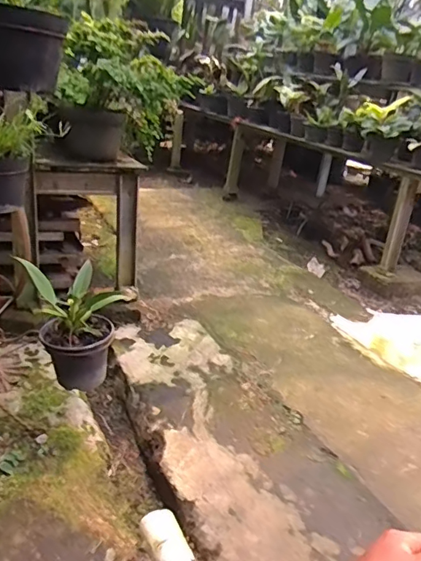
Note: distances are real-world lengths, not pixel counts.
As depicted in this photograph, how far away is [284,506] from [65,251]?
131.7cm

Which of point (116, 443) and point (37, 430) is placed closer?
point (37, 430)

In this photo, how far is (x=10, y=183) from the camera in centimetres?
119.9

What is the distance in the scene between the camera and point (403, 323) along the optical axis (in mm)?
2062

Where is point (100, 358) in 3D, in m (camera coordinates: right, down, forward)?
(-0.252, 0.181, 1.092)

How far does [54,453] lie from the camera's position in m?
1.163

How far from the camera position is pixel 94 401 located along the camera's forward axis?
58.18 inches

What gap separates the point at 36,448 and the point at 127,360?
48.7cm

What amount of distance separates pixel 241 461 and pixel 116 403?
18.68 inches

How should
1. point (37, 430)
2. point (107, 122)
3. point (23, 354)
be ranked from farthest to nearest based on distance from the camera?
1. point (107, 122)
2. point (23, 354)
3. point (37, 430)

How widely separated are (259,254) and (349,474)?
5.480ft

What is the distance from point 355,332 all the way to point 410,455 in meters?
0.741

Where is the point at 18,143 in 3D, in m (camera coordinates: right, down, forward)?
(-0.455, -0.323, 1.175)

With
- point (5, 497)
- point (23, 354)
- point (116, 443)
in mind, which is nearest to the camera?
point (5, 497)

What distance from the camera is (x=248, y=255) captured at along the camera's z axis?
2.696 meters

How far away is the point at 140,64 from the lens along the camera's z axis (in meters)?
1.729

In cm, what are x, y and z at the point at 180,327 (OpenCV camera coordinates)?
(-11.4, 18.5, 183.7)

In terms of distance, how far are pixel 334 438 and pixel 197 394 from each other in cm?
42.1

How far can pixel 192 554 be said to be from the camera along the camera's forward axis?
981mm

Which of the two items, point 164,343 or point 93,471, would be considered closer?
point 93,471

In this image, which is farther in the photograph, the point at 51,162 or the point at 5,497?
the point at 51,162

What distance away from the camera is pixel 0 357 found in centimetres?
153.8

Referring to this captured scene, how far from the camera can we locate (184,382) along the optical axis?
4.943 ft
